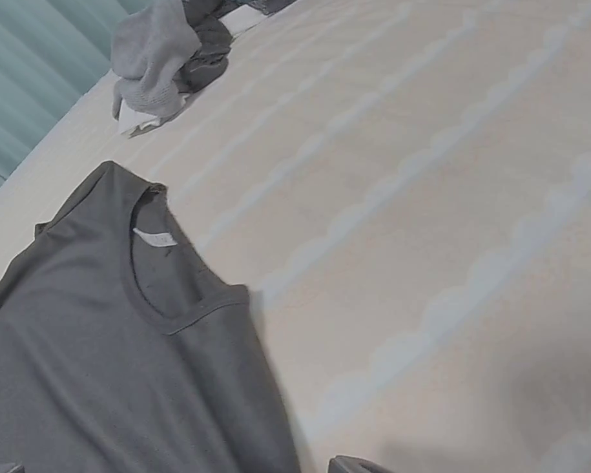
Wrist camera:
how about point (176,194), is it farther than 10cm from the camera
yes
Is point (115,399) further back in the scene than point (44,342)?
no
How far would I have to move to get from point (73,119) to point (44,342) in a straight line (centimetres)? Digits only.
88.8
